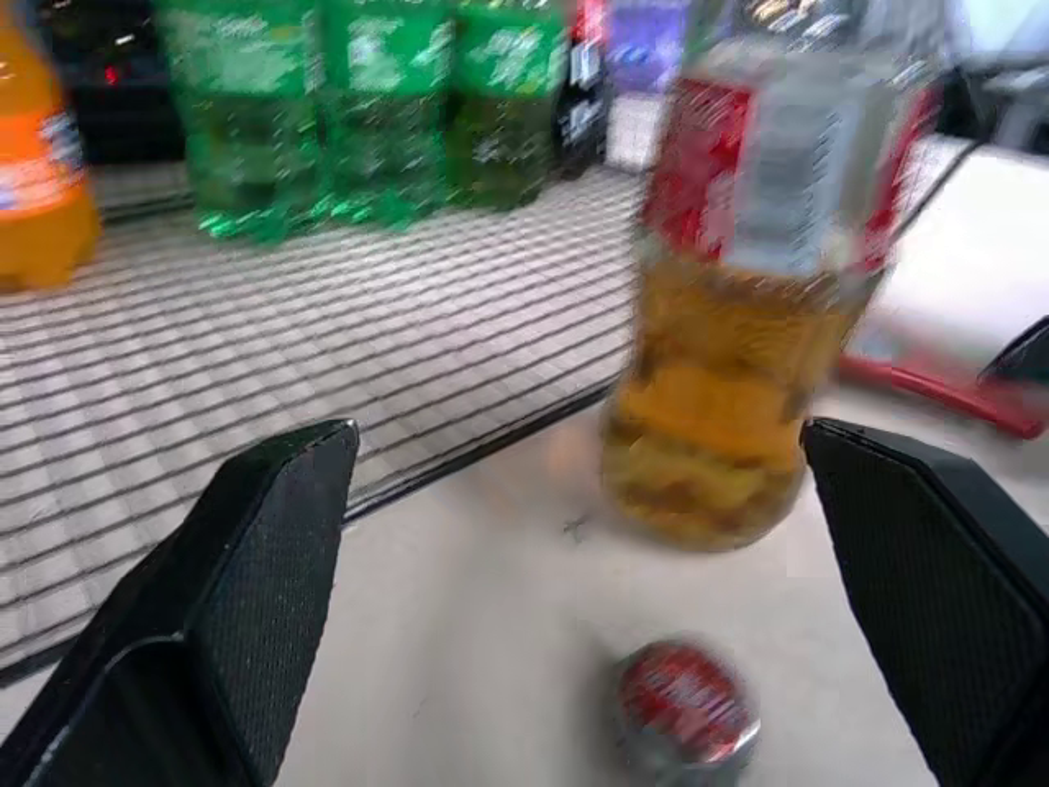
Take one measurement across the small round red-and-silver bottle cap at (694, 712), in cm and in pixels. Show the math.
Physical size ≈ 2.7 cm
Endpoints: (612, 712), (756, 712)
Apparent size = 756 - 612 = 144 px
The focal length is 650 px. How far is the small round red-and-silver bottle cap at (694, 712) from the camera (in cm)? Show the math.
Distance = focal length × physical size / apparent size = 650 × 2.7 / 144 = 12.2 cm
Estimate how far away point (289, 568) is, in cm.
7.4
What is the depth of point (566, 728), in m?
0.121
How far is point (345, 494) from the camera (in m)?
0.097
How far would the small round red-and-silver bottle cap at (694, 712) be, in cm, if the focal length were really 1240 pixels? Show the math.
Distance = focal length × physical size / apparent size = 1240 × 2.7 / 144 = 23.2 cm
